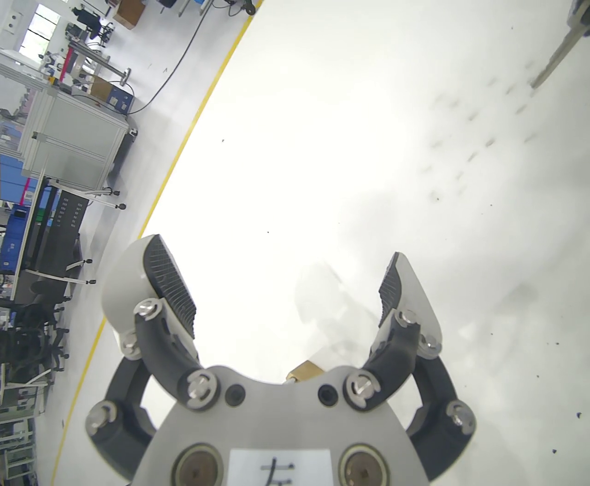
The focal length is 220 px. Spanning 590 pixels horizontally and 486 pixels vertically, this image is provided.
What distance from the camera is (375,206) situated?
0.613ft

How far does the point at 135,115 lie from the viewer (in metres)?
2.757

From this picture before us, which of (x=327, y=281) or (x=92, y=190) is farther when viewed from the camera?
(x=92, y=190)

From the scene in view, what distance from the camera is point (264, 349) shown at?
22.8cm

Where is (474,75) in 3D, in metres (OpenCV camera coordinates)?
(0.147, -0.132, 0.157)

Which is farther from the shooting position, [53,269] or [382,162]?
[53,269]

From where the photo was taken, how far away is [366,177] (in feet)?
0.639

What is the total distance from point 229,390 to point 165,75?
11.206 feet

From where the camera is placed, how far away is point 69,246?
2.417 meters

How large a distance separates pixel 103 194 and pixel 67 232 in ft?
1.870

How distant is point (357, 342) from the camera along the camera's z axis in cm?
18.0

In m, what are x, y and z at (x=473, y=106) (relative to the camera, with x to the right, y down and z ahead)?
(0.142, -0.104, 0.156)

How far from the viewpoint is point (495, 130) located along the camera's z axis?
0.147m

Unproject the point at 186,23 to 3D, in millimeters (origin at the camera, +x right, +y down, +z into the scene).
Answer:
(-1183, -2590, 2388)

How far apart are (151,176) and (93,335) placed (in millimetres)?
2060

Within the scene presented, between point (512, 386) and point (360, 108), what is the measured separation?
246 mm

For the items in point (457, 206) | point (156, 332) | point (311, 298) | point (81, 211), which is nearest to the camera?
point (156, 332)

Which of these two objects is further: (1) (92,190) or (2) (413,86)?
(1) (92,190)

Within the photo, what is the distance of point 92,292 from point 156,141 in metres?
2.059

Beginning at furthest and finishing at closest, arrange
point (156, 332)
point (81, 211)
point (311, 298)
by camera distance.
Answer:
point (81, 211)
point (311, 298)
point (156, 332)

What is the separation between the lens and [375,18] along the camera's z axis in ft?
0.690

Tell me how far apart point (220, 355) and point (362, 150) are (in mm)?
273

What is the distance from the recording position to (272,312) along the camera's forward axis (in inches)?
9.00
